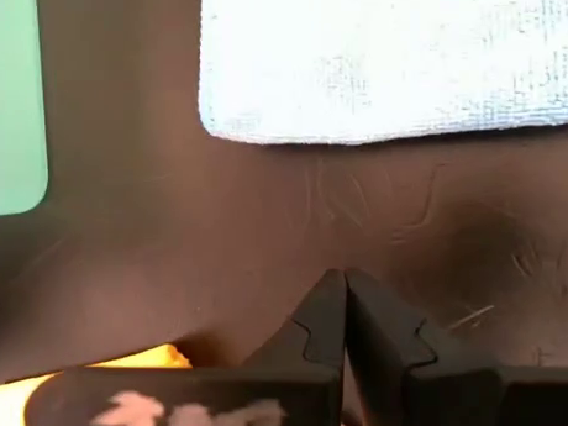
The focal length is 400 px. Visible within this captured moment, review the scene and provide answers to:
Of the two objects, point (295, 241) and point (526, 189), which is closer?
point (526, 189)

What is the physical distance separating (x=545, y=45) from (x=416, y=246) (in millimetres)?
73

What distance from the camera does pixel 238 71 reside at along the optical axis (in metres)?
0.156

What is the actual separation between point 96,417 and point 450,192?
0.122 m

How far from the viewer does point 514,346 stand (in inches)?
4.86

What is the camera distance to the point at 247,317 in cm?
16.4

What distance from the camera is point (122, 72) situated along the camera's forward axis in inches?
7.49

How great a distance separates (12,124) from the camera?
0.194 m

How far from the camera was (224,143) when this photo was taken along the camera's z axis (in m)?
0.168

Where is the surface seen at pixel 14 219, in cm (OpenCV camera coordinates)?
(-14.8, 0.3, 22.4)

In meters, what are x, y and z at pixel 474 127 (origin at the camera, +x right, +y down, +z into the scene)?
(0.060, -0.027, 0.123)

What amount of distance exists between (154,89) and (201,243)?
0.073 m

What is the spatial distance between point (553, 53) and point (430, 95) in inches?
1.43

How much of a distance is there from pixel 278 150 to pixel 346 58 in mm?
42

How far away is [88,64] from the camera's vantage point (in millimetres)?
199

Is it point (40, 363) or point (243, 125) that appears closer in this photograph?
point (243, 125)

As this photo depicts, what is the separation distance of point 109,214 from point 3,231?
3.17 inches

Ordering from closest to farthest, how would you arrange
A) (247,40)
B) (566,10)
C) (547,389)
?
(547,389)
(566,10)
(247,40)

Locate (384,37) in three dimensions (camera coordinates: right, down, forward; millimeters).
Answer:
(34, -60, 134)

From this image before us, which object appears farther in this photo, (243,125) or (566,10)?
(243,125)

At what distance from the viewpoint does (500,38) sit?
0.397 ft

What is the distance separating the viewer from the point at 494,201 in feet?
0.412

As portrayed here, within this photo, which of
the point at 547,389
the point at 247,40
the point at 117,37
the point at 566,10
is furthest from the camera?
the point at 117,37
